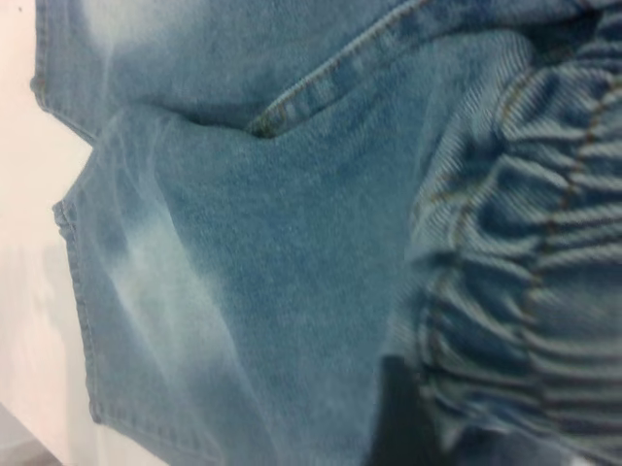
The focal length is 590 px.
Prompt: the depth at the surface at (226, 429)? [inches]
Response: Roughly 12.4 in.

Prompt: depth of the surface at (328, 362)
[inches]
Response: Looks like 9.6 in.

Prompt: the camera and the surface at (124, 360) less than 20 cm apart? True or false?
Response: false

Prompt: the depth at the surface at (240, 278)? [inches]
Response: Depth: 10.5 in.

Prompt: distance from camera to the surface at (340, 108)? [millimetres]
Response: Close to 222 mm.

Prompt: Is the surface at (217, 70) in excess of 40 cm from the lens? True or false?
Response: false

